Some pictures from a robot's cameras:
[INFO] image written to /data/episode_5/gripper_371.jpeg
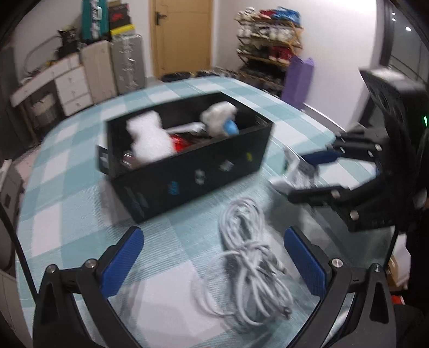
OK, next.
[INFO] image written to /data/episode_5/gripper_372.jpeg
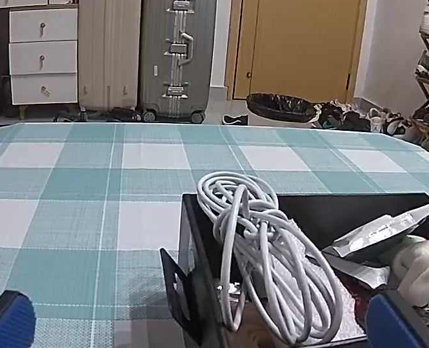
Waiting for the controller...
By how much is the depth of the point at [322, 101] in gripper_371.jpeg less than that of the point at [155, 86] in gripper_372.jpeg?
736 millimetres
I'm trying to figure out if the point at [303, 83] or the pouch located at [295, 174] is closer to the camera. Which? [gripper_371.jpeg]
The pouch located at [295, 174]
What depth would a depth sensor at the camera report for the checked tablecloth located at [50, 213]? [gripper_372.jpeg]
Approx. 339 millimetres
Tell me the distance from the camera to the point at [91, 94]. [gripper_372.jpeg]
Approx. 1964 millimetres
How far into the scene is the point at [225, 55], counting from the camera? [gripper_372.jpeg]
Approx. 2392 millimetres
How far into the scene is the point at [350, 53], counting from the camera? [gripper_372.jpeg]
Approx. 2510 millimetres
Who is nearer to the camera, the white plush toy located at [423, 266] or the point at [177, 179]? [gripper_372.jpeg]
The white plush toy located at [423, 266]
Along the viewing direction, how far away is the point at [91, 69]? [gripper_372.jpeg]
Approx. 1908 millimetres
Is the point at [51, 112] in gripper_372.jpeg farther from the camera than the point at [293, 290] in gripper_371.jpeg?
Yes
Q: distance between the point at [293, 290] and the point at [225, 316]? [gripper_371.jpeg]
Approx. 76 millimetres
